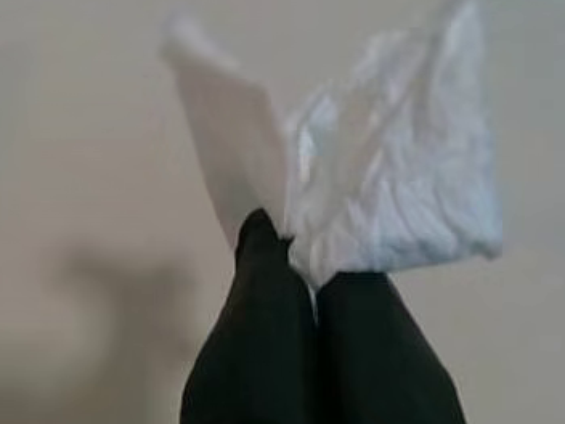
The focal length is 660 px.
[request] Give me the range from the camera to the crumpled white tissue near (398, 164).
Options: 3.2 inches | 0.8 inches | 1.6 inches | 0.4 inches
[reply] 3.2 inches
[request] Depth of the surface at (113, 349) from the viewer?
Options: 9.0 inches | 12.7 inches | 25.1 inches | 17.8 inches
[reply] 9.0 inches
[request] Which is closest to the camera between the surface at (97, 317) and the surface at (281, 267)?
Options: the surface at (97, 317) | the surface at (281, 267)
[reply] the surface at (281, 267)
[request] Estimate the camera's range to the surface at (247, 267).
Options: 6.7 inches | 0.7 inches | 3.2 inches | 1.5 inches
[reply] 3.2 inches
